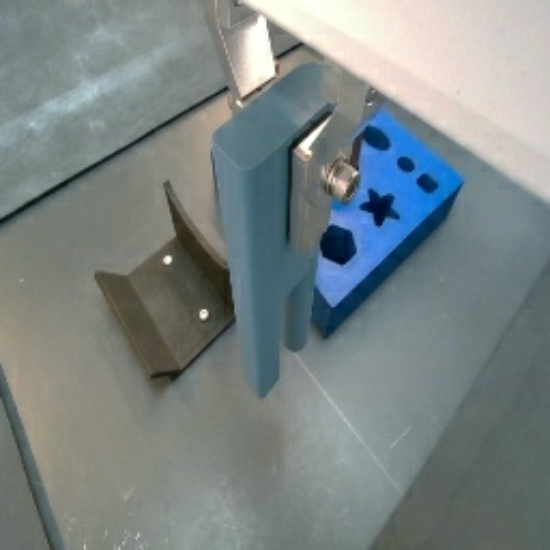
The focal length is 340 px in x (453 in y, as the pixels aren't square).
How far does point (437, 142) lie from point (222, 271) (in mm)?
390

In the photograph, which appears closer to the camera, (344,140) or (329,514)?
(344,140)

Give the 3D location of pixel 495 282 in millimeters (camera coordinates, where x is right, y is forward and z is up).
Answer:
(276, 405, -7)

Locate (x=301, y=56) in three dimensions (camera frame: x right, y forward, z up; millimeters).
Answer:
(62, 623, 306)

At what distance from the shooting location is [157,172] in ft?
1.594

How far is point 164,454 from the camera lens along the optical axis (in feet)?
1.040

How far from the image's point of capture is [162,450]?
31.9 centimetres

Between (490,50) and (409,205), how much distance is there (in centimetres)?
35.5

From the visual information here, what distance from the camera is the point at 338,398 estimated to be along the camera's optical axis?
34.2 centimetres

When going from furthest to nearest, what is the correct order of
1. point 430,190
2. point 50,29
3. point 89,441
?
point 50,29 → point 430,190 → point 89,441

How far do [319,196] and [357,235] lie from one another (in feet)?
0.854

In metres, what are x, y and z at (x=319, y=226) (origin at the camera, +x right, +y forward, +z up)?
(0.020, 0.136, 0.015)

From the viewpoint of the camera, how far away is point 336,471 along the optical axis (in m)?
0.312

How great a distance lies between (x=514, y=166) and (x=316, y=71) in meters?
0.080

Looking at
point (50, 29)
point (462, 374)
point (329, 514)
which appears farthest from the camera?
point (50, 29)

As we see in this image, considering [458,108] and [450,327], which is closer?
[458,108]

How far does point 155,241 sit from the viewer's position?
0.429 meters

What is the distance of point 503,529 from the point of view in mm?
235

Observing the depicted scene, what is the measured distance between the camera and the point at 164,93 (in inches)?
20.69

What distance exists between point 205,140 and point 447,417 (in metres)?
0.424

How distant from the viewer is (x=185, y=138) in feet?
1.702

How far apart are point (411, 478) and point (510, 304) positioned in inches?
8.24

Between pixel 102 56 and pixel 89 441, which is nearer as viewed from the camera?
pixel 89 441
